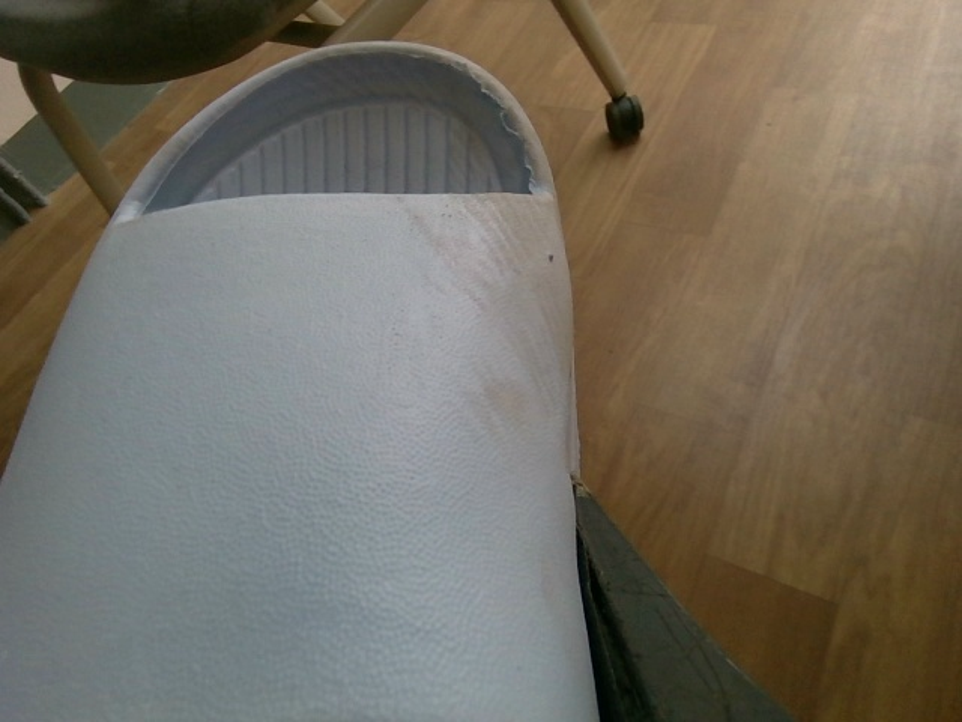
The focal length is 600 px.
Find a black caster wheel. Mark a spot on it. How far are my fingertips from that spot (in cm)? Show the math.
Where the fingertips would meet: at (533, 495), depth ≈ 10.2 cm
Black caster wheel: at (623, 113), depth ≈ 75.5 cm
Forward = object depth − fingertip depth = 75.5 − 10.2 = 65.3 cm
Right of the fingertips ≈ 17.1 cm
Down from the fingertips ≈ -34.4 cm
Total distance = √(forward² + right² + down²) = √(65.3² + 17.1² + (-34.4)²) = 75.8 cm
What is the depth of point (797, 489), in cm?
52.5
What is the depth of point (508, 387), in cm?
7.1
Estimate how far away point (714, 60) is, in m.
0.813
